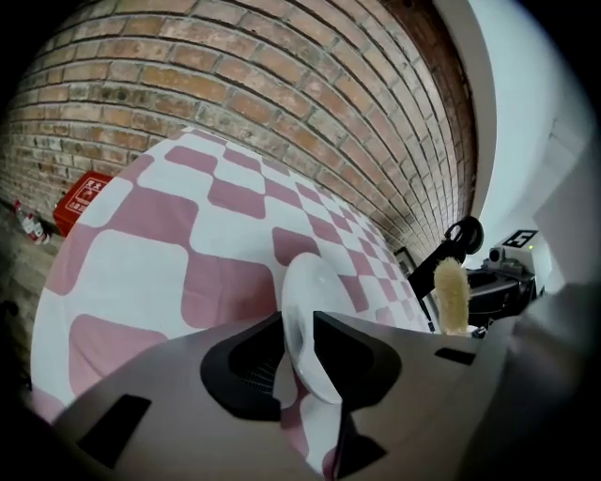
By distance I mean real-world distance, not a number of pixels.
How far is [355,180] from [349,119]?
0.685 feet

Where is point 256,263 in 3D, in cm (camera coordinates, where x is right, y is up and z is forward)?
(-4.5, -2.5, 15.0)

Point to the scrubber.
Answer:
(452,293)

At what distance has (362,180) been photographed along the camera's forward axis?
18.44 inches

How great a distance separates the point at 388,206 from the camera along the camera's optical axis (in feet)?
1.950

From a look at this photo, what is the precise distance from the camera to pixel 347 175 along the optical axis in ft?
1.451

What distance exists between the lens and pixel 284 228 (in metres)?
0.214

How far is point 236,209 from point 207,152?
0.155 m

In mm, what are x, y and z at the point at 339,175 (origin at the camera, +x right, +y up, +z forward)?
(137, 217, 438)

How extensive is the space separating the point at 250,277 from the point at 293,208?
170 mm

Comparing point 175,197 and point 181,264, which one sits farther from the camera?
point 175,197

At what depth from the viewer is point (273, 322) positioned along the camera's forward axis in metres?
0.084

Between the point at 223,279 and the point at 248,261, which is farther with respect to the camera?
the point at 248,261

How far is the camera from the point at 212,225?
14.3cm

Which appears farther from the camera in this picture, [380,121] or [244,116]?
[380,121]

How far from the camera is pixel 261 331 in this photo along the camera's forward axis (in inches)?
2.83

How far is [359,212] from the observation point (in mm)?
581

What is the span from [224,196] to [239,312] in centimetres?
15.0
